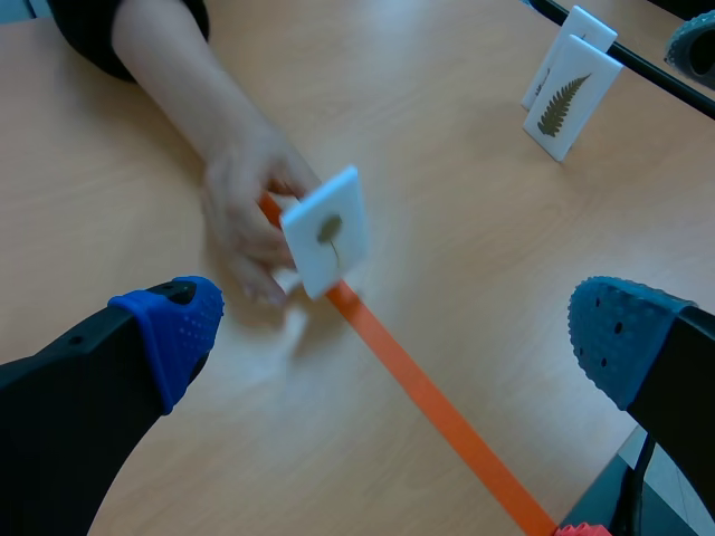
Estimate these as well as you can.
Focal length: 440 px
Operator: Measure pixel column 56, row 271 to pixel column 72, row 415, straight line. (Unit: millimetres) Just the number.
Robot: 299
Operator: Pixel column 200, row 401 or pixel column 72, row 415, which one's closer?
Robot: pixel column 72, row 415
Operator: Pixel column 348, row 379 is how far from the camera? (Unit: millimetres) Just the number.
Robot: 301
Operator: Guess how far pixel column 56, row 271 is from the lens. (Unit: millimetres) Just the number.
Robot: 311
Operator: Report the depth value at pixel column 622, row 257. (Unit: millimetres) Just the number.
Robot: 400
